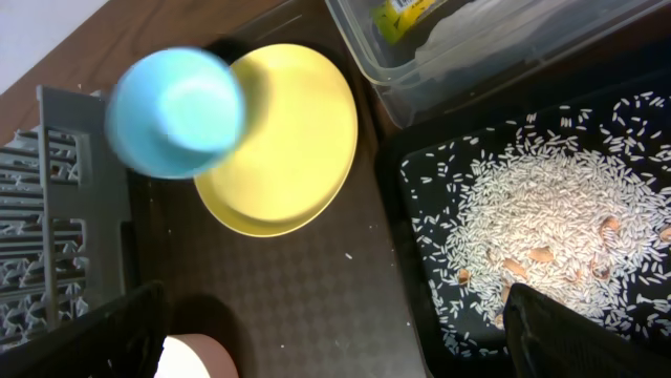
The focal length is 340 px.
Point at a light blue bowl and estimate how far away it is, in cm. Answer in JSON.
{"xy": [175, 110], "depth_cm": 35.6}
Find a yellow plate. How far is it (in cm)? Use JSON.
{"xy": [271, 187], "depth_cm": 33.1}
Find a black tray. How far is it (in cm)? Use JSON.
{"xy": [613, 80], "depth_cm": 23.2}
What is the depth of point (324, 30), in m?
0.328
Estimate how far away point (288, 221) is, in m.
0.320
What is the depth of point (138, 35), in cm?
44.3
